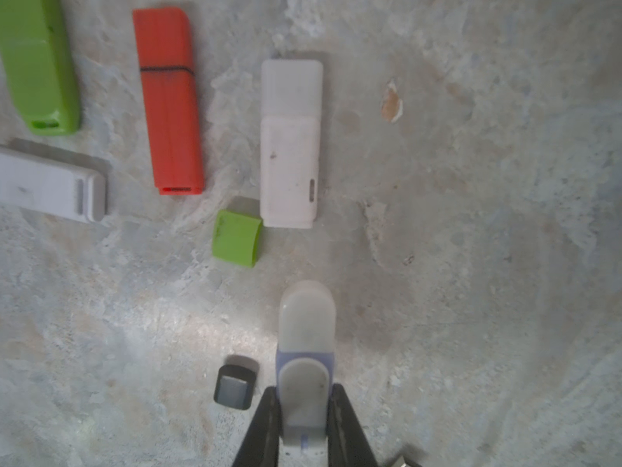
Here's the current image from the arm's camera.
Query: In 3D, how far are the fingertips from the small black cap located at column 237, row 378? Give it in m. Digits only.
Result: 0.039
